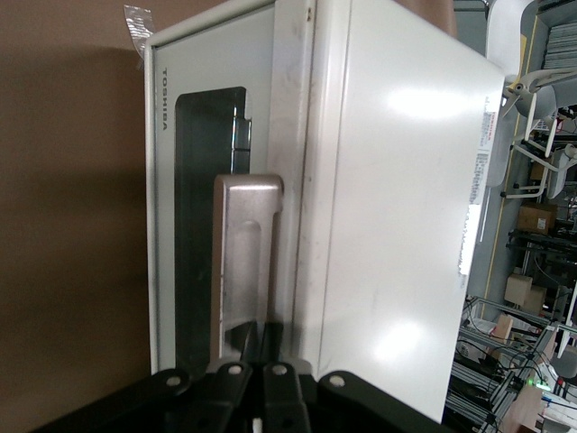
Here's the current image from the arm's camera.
Q: Could you work out the distance between the oven door located at <195, 226> and the surface at <311, 347>? (Unit: meters) No need to be exact. Reply in plain English.
A: approx 0.11 m
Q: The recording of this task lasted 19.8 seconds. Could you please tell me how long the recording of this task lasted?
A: 19.8 seconds
Q: Depth reading at the surface at <406, 317>? (Unit: meters) No need to be exact. Reply in plain English.
A: Approximately 0.22 m.
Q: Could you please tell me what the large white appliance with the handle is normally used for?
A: It is normally used for heating or cooking food.
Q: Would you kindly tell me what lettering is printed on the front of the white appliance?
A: The word TOSHIBA
Q: How far do you reckon the surface at <360, 195> is from the surface at <108, 174>? (Unit: meters) No need to be exact. Reply in plain English.
A: Close to 0.21 m.
Q: What's the as-the-crow-flies distance from the surface at <450, 266> to the surface at <109, 121>? (Unit: meters) No need to be exact. Reply in plain English.
A: About 0.28 m, straight-line.
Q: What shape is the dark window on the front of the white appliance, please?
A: A rectangle with rounded corners
